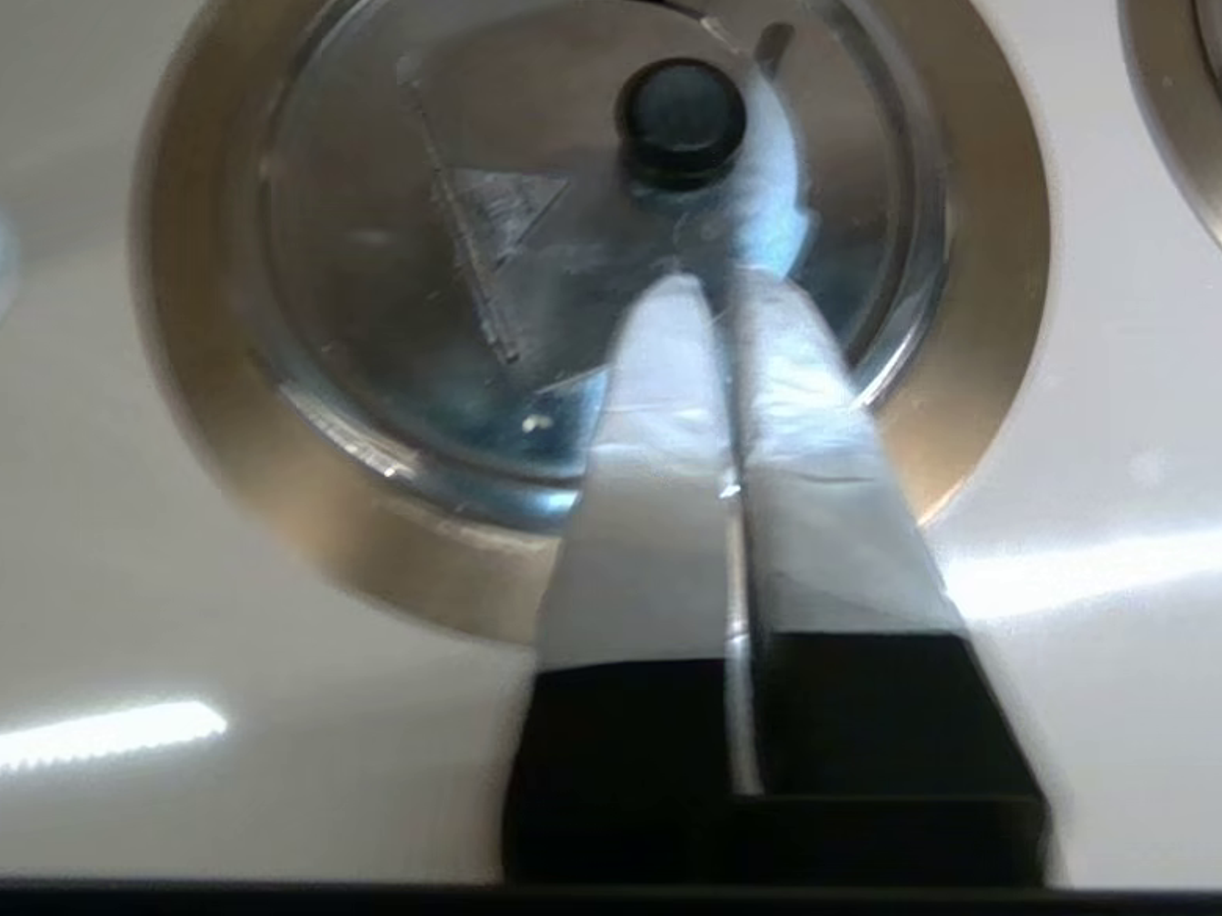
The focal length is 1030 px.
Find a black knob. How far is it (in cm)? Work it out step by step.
Pixel: (684, 118)
Edges: (675, 58), (688, 192)
Size in pixels = √((688 − 675)² + (192 − 58)²) = 135 px
Physical size ≈ 4.6 cm
Depth = focal length × physical size ÷ size in pixels = 1030 × 4.6 ÷ 135 = 35.1 cm
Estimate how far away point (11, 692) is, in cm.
29.6
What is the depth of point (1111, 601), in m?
0.318
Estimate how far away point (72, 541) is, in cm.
31.0
